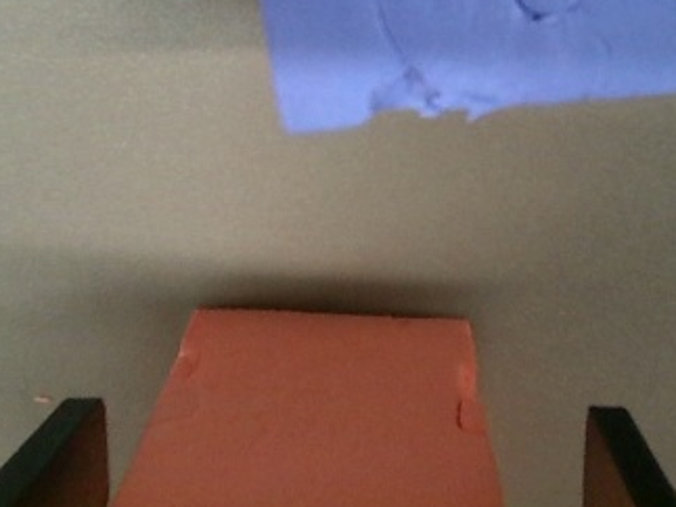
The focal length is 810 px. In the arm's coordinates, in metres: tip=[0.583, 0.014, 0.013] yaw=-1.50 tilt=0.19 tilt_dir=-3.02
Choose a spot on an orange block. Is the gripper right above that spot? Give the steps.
Orange block: pixel (317, 453)
Spot straight below the gripper: (346, 452)
Error right in the image ≈ -0.004 m
Error up in the image ≈ 0.019 m
Image right, in the arm's axes = (cos(yaw), sin(yaw)) = (cos(-1.50), sin(-1.50)) = (0.071, -0.997)
Image up, in the arm's axes = (-sin(yaw), cos(yaw)) = (0.997, 0.071)
Move = error right · image right + error up · image up = -0.004 · (0.071, -0.997) + 0.019 · (0.997, 0.071) = (0.019, 0.005) m
Target = tip + move = (0.583, 0.014) + (0.019, 0.005) = (0.602, 0.019) m
Length of the move = √(0.019² + 0.005²) = 0.01965 m
Lined up (within 0.02 m)? 0.01965 < 0.02, so yes
